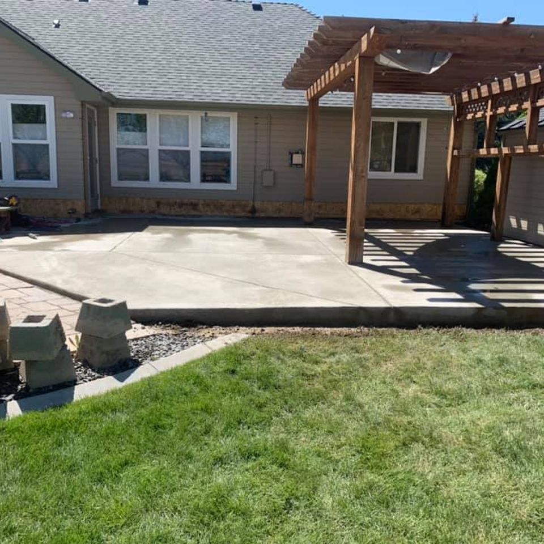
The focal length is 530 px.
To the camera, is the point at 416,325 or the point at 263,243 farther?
the point at 263,243

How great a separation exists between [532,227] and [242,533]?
8.96m

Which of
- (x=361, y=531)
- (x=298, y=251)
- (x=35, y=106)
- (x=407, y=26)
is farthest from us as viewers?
(x=35, y=106)

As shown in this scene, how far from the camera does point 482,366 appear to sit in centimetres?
379

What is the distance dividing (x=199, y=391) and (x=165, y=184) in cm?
995

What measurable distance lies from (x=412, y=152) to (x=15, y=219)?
8982 mm

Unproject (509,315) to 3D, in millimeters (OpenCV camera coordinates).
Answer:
(2182, 399, 4852)

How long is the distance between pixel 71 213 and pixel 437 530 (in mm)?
10605

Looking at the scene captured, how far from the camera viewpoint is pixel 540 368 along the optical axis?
3.76 metres

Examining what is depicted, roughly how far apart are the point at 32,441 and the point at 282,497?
4.25 feet

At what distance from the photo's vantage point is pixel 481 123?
15.2 m

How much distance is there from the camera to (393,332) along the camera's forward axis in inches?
178

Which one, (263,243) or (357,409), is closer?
(357,409)

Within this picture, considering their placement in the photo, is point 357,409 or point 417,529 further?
point 357,409

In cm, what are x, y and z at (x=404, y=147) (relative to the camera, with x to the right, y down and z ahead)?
(323, -305, 1286)

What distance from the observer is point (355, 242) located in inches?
268

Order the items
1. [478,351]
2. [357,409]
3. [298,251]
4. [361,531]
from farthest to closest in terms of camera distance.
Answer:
[298,251] → [478,351] → [357,409] → [361,531]

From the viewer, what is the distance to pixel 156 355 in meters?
3.85

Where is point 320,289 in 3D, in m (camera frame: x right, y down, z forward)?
(0.50, 0.18, 5.39)

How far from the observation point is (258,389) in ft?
10.9

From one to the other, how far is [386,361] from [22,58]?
1015 cm

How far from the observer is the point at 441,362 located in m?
3.85

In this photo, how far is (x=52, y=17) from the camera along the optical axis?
14.5 meters
